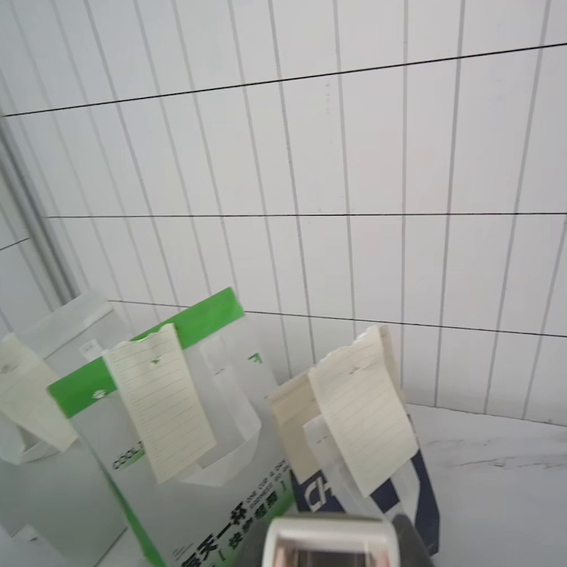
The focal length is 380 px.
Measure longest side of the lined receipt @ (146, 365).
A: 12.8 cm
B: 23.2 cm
A
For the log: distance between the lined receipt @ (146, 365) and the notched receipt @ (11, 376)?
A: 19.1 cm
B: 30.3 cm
A
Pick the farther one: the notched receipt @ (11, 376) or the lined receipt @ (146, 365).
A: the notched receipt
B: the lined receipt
A
